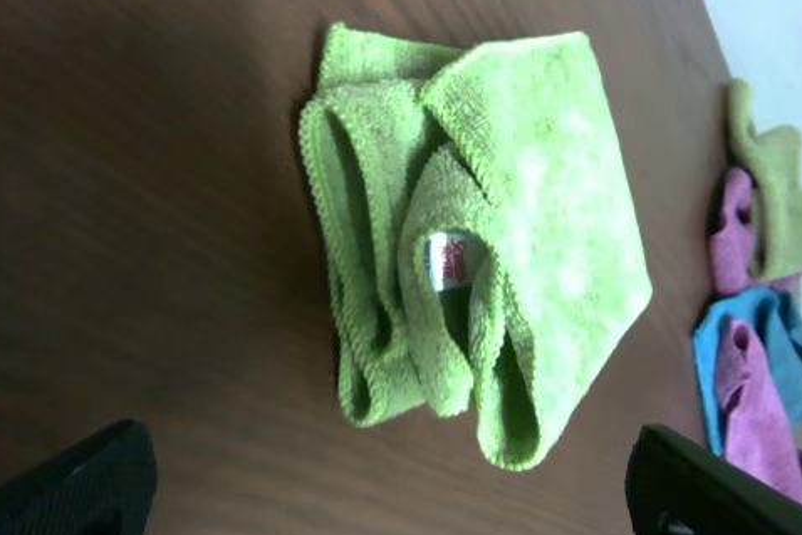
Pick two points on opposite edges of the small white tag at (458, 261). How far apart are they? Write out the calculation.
Actual size ≈ 1.5 cm
Edge pixels: (427, 261), (482, 261)
Size in pixels = 482 − 427 = 55 px
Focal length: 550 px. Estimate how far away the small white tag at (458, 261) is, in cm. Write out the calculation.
Distance = focal length × actual size ÷ size in pixels = 550 × 1.5 ÷ 55 = 15.0 cm
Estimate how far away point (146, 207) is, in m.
0.12
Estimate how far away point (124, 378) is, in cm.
12.0
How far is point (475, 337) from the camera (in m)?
0.15
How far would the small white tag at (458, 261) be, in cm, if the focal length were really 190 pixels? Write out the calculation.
Distance = focal length × actual size ÷ size in pixels = 190 × 1.5 ÷ 55 = 5.2 cm
